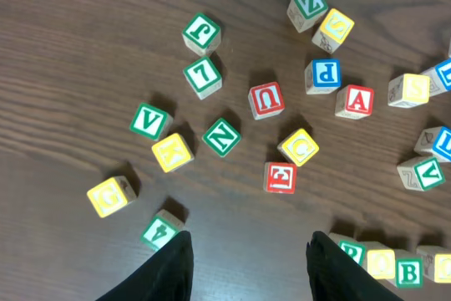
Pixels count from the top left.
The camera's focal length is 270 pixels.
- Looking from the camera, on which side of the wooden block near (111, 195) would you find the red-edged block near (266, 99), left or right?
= right
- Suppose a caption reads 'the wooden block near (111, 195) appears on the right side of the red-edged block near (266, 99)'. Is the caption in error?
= yes
